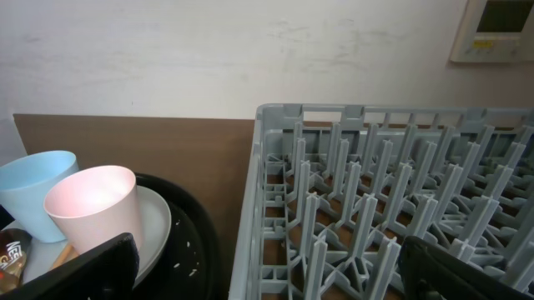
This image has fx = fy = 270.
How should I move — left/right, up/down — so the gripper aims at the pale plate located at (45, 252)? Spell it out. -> Twenty-four centimetres to the left / fifteen centimetres down.
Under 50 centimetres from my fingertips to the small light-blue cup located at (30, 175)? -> Yes.
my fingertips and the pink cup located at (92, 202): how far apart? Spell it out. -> Twenty-six centimetres.
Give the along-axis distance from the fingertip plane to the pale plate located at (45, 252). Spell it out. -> Fourteen centimetres.
